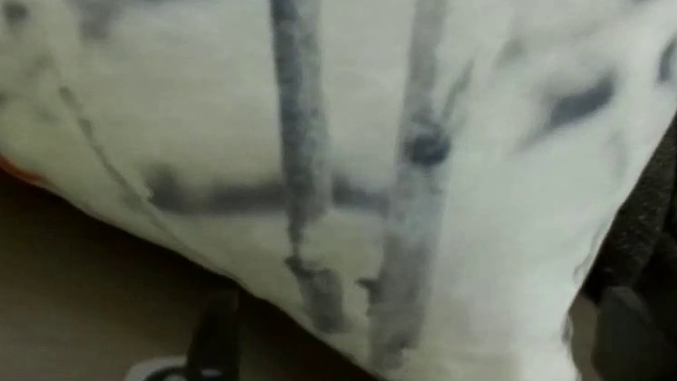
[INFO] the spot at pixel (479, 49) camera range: 0.151 m
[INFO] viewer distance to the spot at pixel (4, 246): 0.219 m
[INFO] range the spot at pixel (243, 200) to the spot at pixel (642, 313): 0.091 m
